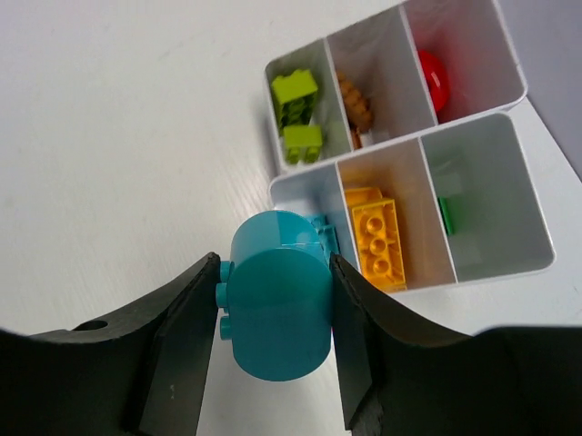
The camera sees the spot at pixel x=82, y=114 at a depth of 0.333 m.
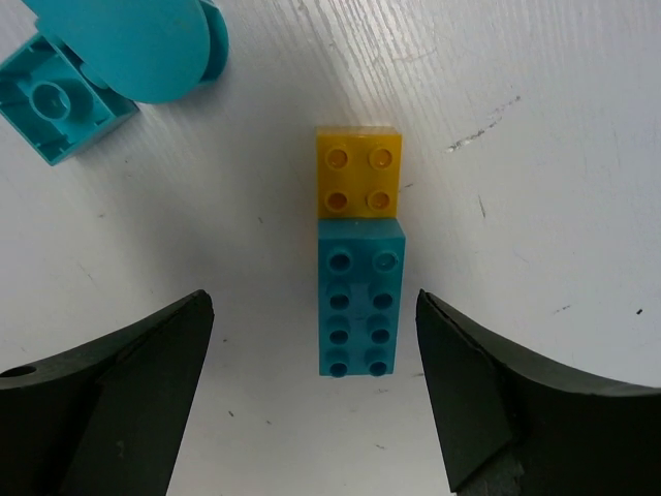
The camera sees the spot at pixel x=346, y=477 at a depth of 0.262 m.
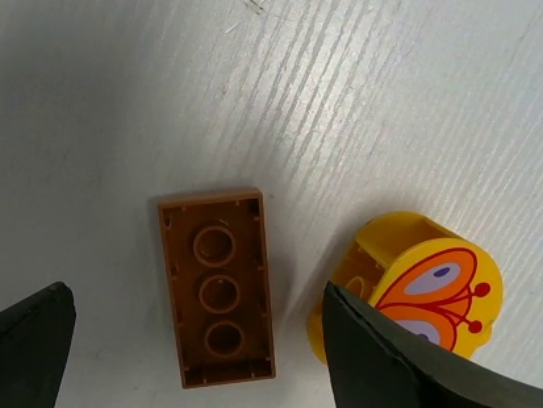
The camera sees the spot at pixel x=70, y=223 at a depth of 0.161 m.
